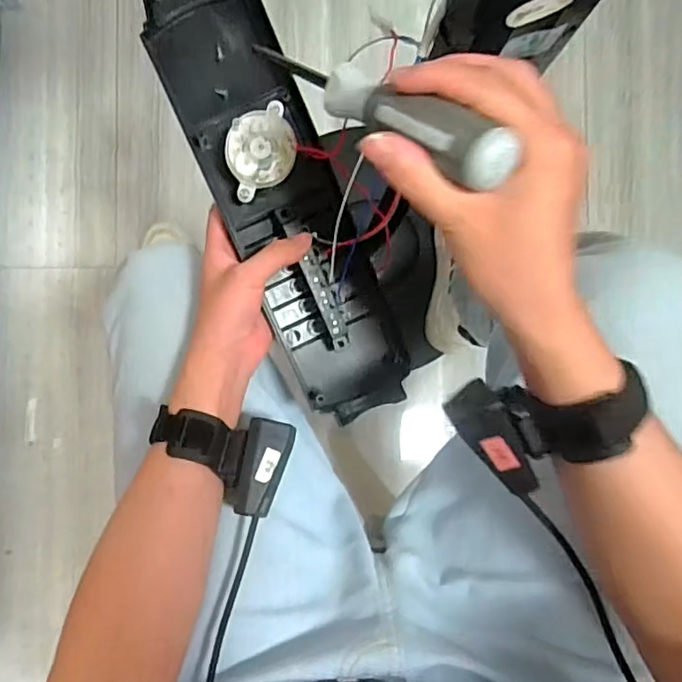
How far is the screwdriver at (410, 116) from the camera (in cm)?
29.9
